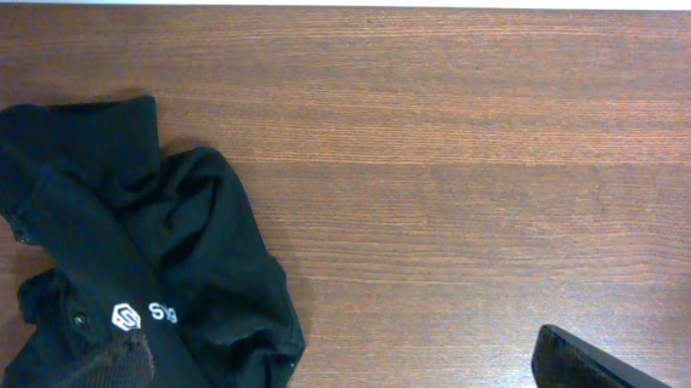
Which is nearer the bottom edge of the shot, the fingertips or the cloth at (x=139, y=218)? The fingertips are closer to the bottom edge than the cloth at (x=139, y=218).
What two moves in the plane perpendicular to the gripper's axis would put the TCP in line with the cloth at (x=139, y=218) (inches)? Go 5.9 inches left and 2.4 inches down.
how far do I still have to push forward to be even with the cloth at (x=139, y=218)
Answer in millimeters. The cloth at (x=139, y=218): 182 millimeters.
